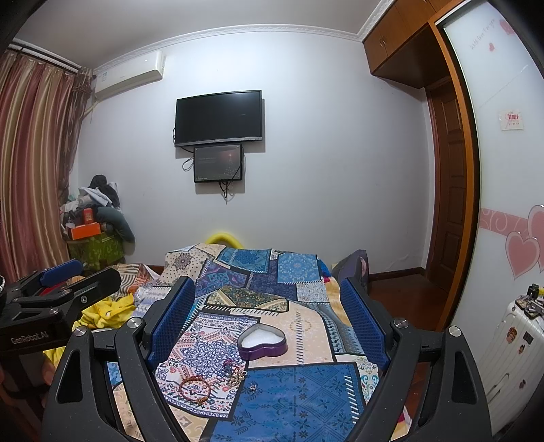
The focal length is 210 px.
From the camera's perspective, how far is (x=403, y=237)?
176.2cm

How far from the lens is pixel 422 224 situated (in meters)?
1.74

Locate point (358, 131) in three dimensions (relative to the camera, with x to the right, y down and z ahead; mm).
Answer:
(821, -820, 1573)

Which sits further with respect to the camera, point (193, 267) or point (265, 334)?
point (193, 267)

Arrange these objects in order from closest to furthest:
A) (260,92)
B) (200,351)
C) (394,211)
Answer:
(200,351), (260,92), (394,211)

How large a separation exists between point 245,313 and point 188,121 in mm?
1557

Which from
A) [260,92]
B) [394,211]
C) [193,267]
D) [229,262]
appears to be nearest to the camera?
[193,267]

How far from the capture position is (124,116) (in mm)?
1530

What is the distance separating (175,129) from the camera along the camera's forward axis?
150.5 cm

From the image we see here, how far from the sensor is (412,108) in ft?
4.94

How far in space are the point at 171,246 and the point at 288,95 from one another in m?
1.67

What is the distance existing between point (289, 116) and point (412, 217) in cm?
152.4

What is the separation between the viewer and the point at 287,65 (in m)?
1.46

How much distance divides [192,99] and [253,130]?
59.9 centimetres

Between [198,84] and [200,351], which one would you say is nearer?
[200,351]

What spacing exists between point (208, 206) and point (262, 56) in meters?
1.46

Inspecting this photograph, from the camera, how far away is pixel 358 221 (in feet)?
5.67

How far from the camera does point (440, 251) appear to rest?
1511mm

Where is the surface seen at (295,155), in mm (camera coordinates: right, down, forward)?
(249, -561, 1622)

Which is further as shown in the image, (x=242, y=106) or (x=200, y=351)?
(x=242, y=106)

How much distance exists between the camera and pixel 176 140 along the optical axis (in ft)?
5.00

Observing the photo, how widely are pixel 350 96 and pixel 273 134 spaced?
0.81 meters

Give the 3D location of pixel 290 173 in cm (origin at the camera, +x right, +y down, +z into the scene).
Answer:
(21.0, -41.4, 165.1)
